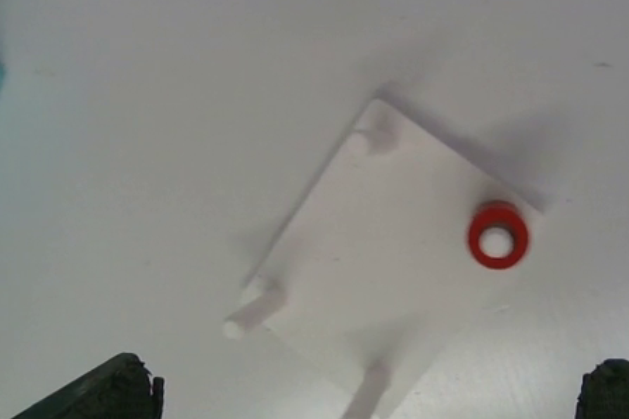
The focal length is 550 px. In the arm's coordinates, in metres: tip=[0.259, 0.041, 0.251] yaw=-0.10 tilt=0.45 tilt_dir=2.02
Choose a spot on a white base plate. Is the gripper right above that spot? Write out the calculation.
White base plate: at (375, 269)
Where the gripper would land: (460, 224)
Gap right in the image ≈ -0.050 m
Gap up in the image ≈ -0.028 m
Image right, in the arm's axes = (cos(yaw), sin(yaw)) = (cos(-0.10), sin(-0.10)) = (0.995, -0.100)
Image up, in the arm's axes = (-sin(yaw), cos(yaw)) = (0.100, 0.995)
Move = gap right × image right + gap up × image up = -0.050 × (0.995, -0.100) + (-0.028) × (0.100, 0.995) = (-0.053, -0.023) m
Goal = tip + move = (0.259, 0.041) + (-0.053, -0.023) = (0.206, 0.018) m
Distance to move = √((-0.053)² + (-0.023)²) = 0.058 m
Lined up (within 0.02 m)? 0.058 ≥ 0.02, so no
